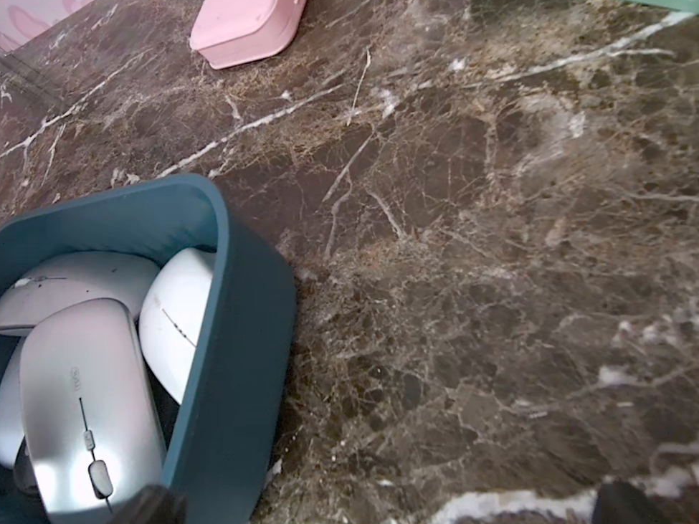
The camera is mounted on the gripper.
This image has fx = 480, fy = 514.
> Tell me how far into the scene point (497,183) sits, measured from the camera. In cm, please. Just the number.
21.5
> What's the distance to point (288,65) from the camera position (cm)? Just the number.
33.7
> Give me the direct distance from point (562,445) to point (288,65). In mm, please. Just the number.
279
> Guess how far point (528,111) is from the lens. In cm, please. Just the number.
21.9
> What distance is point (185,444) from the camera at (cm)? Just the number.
17.5
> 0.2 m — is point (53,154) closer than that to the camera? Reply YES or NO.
NO
